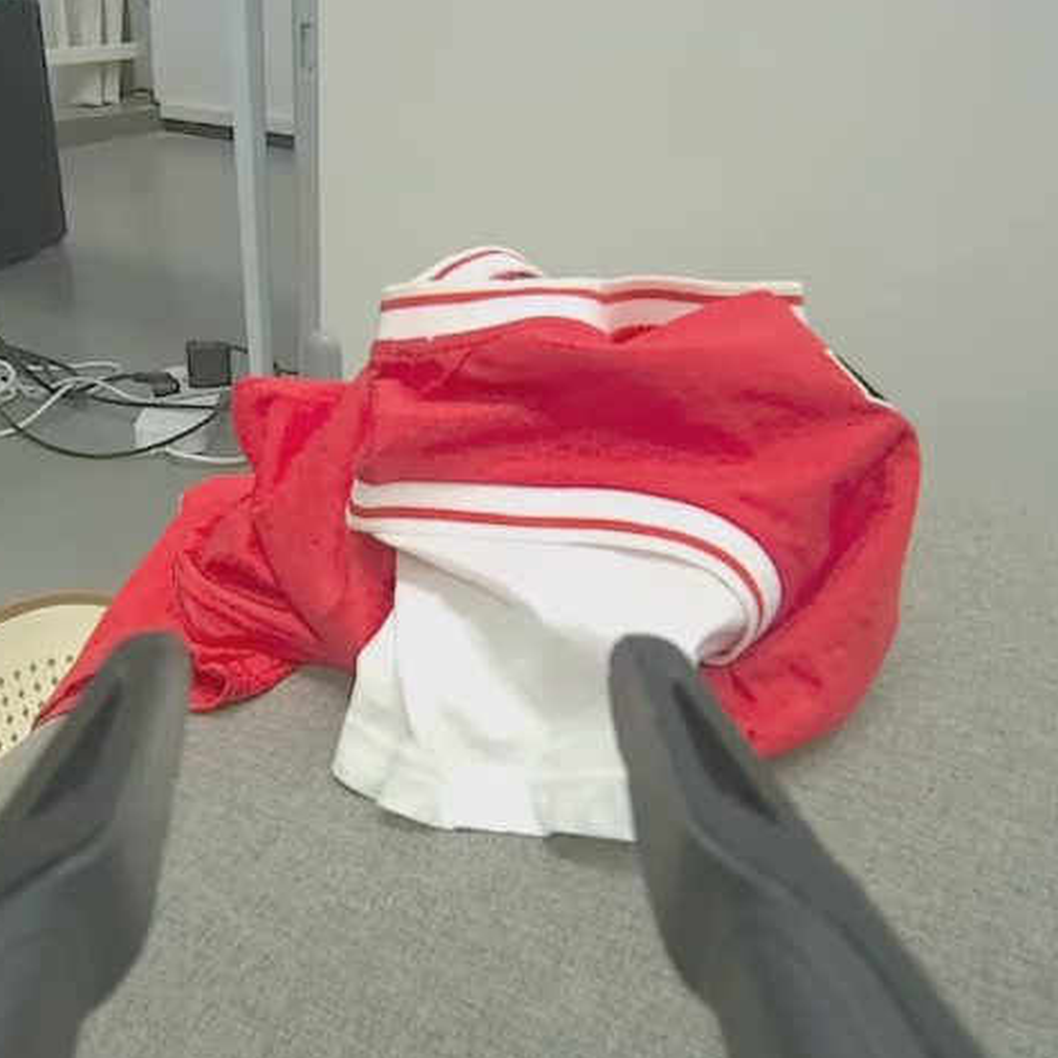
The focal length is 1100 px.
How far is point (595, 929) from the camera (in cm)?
26.6
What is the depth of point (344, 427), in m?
0.344
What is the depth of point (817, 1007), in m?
0.067
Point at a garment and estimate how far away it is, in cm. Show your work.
Location: (599, 469)
Endpoints: (455, 825), (524, 260)
Size in pixels = sqrt((524 - 455)**2 + (825 - 260)**2) = 569 px
Physical size ~ 17.0 cm
Depth = focal length * physical size / size in pixels = 1100 * 17.0 / 569 = 32.9 cm
